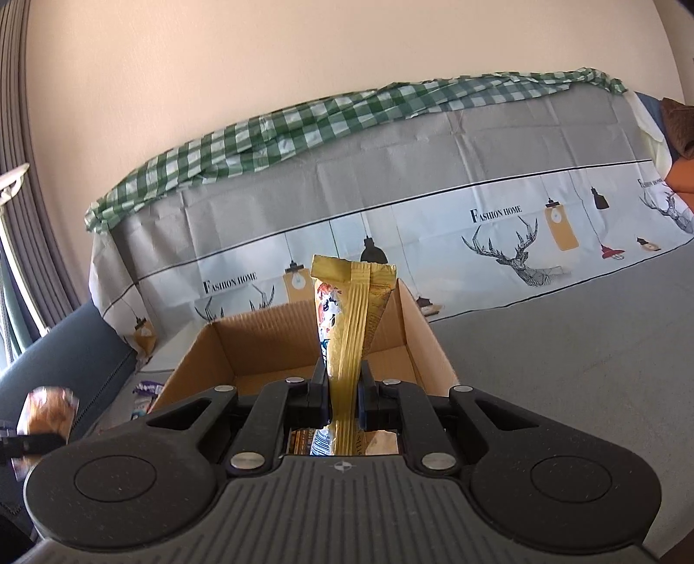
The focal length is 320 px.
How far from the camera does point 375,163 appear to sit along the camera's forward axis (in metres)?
0.66

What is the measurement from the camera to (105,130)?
0.74m

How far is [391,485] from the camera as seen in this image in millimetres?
51

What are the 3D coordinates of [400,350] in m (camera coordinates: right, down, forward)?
(0.079, 0.082, 0.446)

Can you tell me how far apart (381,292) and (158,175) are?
0.76 m

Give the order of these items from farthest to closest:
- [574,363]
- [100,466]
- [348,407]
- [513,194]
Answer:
[513,194] > [574,363] > [348,407] > [100,466]

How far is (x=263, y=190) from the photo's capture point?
67.1 cm

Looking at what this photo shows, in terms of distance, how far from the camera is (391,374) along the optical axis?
405 mm

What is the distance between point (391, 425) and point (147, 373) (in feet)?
2.17

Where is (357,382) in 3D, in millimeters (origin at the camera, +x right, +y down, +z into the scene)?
(5, 31, 109)

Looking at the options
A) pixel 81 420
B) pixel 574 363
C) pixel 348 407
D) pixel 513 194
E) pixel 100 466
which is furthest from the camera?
pixel 513 194

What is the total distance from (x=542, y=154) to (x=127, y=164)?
116.6 centimetres

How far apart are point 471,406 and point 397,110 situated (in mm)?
708

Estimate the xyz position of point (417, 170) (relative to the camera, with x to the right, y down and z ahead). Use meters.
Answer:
(0.160, -0.264, 0.661)

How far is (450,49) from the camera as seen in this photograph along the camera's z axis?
26.42 inches

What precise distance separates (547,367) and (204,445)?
0.42 m

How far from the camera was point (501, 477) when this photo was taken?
0.05 metres

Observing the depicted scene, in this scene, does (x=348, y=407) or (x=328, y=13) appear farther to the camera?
(x=328, y=13)

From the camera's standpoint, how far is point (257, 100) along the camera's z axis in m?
0.73

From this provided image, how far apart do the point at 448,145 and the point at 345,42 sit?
411 mm

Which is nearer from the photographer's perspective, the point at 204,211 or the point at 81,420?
the point at 81,420

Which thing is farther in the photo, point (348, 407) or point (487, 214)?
point (487, 214)

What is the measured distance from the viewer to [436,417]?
7.5cm
